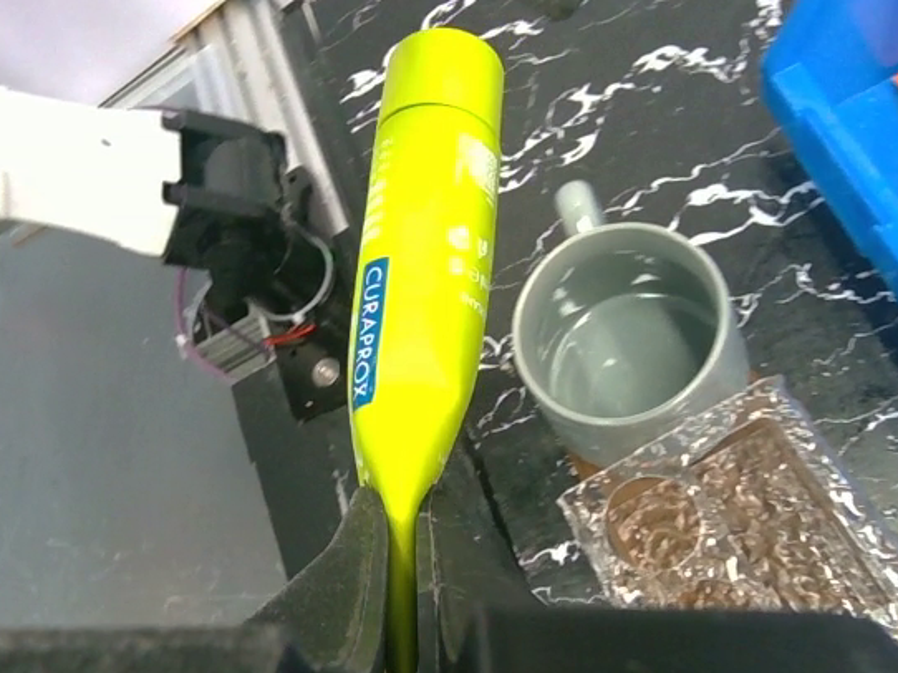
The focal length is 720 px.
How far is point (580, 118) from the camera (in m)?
0.468
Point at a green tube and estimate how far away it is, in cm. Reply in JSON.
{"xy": [433, 189], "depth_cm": 14.7}
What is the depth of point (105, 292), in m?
0.615
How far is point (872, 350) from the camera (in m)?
0.360
